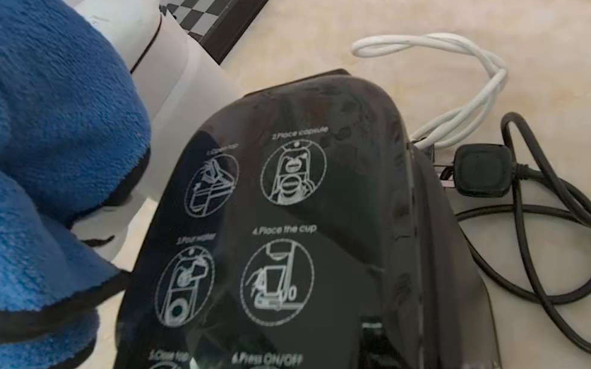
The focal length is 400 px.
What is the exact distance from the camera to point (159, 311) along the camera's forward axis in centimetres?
11.8

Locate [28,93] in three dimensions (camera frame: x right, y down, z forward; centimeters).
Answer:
(-8.8, -2.9, 14.4)

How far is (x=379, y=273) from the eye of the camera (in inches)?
3.80

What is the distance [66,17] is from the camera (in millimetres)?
151

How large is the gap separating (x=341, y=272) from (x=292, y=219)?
0.021m

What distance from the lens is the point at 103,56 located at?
0.155 m

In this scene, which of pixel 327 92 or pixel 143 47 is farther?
pixel 143 47

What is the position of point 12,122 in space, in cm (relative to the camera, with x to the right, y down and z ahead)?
(-9.2, -1.9, 14.3)

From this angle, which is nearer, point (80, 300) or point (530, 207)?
point (80, 300)

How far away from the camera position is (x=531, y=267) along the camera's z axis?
0.283m

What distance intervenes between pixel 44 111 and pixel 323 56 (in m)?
0.394

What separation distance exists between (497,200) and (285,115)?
0.832ft

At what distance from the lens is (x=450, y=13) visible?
433 mm

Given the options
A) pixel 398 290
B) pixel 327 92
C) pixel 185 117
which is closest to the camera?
pixel 398 290

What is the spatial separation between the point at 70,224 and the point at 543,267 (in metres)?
0.302

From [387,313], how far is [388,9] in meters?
0.464

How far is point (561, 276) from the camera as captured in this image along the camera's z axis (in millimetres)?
279

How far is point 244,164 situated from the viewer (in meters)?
0.133

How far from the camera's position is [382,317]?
3.58 inches

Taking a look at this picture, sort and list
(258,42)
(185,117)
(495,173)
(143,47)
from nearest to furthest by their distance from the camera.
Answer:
(143,47)
(185,117)
(495,173)
(258,42)

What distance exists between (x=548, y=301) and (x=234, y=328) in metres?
0.262

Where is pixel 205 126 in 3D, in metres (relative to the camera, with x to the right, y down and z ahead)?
(-0.033, -0.021, 0.155)

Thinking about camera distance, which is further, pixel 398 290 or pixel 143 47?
pixel 143 47
